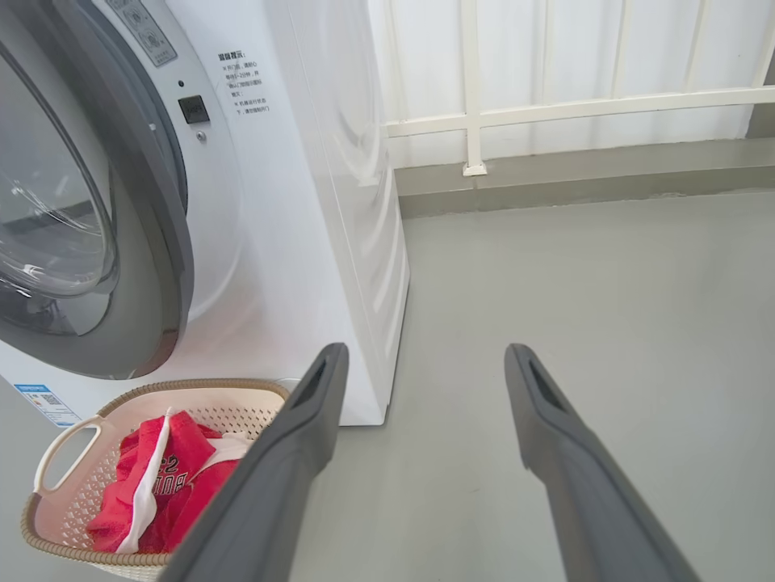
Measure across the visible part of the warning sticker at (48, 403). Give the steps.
Real span: about 9.8 cm
Opposite edges: (28, 384), (71, 425)
Span in the image = sqrt((71 - 28)^2 + (425 - 384)^2) = 59 px
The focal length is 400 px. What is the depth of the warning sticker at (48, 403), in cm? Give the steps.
Distance = focal length * real span / span in the image = 400 * 9.8 / 59 = 66.4 cm
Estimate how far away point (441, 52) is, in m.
1.161
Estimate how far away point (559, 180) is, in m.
1.163
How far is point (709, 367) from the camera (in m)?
0.652
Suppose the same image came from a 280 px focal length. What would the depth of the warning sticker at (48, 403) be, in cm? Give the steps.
Distance = focal length * real span / span in the image = 280 * 9.8 / 59 = 46.5 cm
